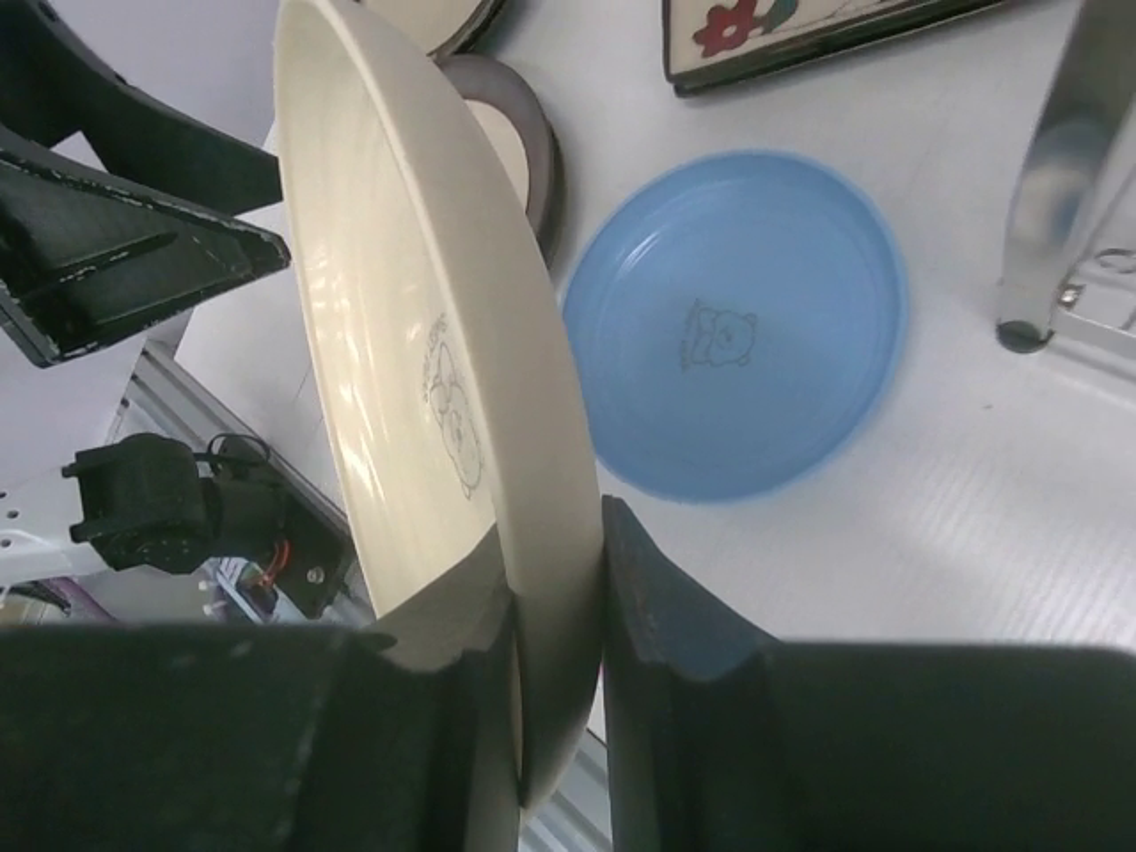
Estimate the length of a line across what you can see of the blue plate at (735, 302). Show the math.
Real size ≈ 19.2 cm
Opposite edges: (702, 159), (780, 486)
Size in pixels = sqrt((780 - 702)^2 + (486 - 159)^2) = 336 px
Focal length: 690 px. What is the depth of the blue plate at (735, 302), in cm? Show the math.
Depth = focal length * real size / size in pixels = 690 * 19.2 / 336 = 39.4 cm
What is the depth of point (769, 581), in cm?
36.5
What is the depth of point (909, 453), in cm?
34.0
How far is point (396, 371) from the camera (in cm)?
22.0
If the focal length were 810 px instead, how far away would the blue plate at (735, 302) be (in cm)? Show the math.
Depth = focal length * real size / size in pixels = 810 * 19.2 / 336 = 46.3 cm
